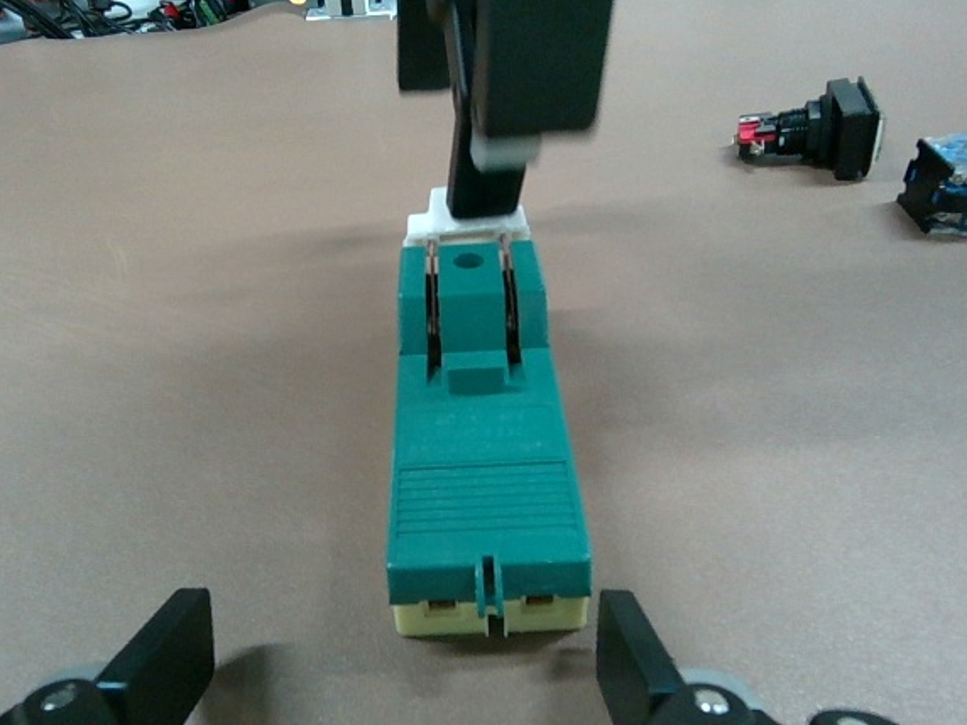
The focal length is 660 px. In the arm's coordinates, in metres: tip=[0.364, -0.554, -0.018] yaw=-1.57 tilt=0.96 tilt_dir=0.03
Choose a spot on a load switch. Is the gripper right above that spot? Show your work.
Load switch: at (487, 458)
Where the gripper would land: (403, 628)
Gap right in the image ≈ 0.023 m
Gap up in the image ≈ 0.022 m
Image right, in the arm's axes = (cos(yaw), sin(yaw)) = (cos(-1.57), sin(-1.57)) = (0.001, -1.000)
Image up, in the arm's axes = (-sin(yaw), cos(yaw)) = (1.000, 0.001)
Move = gap right · image right + gap up · image up = 0.023 · (0.001, -1.000) + 0.022 · (1.000, 0.001) = (0.022, -0.023) m
Goal = tip + move = (0.364, -0.554) + (0.022, -0.023) = (0.386, -0.577) m
Length of the move = √(0.022² + (-0.023)²) = 0.032 m
Lined up (within 0.02 m)? 0.032 ≥ 0.02, so no
